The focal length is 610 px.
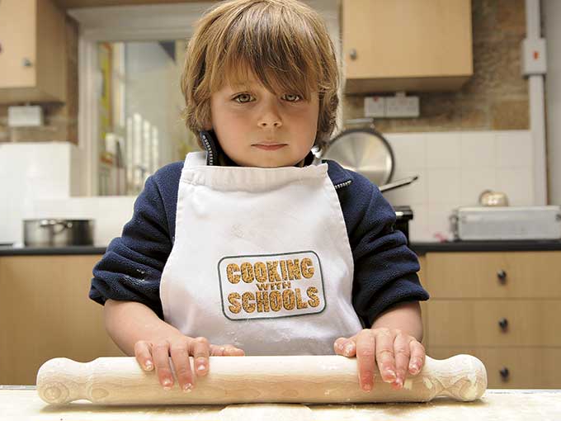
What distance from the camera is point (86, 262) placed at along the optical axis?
7.92 feet

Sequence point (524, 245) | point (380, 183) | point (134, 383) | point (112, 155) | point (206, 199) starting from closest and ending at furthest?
point (134, 383) → point (206, 199) → point (524, 245) → point (380, 183) → point (112, 155)

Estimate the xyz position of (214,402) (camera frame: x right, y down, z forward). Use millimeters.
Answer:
(-55, 162, 512)

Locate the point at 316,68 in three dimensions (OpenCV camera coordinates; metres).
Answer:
(0.05, -0.19, 0.79)

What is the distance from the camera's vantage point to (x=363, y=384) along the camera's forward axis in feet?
1.72

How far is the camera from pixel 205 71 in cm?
82

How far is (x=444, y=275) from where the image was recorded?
2265 mm

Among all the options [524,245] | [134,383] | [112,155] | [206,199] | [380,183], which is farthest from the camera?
[112,155]

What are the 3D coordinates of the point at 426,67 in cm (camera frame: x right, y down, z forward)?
(62, -61, 259)

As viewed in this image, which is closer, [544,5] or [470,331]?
[470,331]

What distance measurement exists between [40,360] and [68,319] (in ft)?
0.66

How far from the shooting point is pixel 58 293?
2430 mm

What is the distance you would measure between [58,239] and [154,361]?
84.9 inches

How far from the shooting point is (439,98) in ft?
9.52

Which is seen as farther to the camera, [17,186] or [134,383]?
[17,186]

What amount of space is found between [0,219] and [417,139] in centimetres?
210

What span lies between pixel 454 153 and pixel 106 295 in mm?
2385

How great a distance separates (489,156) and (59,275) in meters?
1.99

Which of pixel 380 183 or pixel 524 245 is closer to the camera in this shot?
pixel 524 245

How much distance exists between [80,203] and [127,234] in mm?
2282

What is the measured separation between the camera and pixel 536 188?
2.87m

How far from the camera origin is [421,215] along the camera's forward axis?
287 centimetres

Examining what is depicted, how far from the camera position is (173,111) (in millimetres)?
3201
